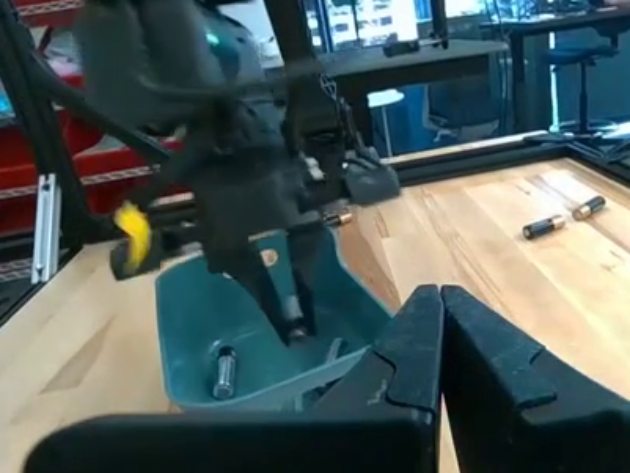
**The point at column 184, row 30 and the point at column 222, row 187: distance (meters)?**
0.081 m

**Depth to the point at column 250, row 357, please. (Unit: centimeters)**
40.6 cm

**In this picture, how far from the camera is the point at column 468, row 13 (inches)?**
126.0 in

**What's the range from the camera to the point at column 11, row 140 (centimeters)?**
192.3 cm

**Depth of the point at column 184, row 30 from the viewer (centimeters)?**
23.5 cm

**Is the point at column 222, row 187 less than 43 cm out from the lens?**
yes

